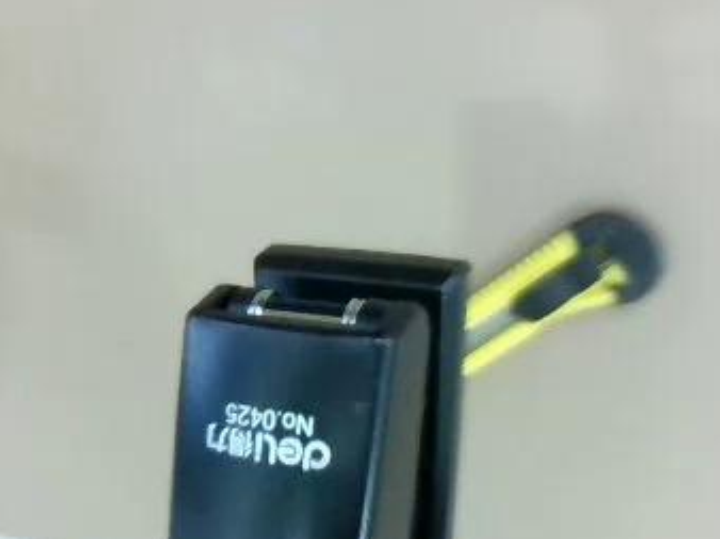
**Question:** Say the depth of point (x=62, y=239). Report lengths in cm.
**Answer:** Maybe 29.5 centimetres.

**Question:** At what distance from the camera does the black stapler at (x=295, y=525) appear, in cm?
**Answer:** That's 8.6 centimetres.

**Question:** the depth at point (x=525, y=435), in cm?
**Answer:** Estimated at 30.7 centimetres.

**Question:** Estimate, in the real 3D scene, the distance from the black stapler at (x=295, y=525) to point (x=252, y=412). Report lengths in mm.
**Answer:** Best guess: 14 millimetres.

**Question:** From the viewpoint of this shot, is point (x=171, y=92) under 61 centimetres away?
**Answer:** Yes

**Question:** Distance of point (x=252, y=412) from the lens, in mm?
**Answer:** 88 millimetres.

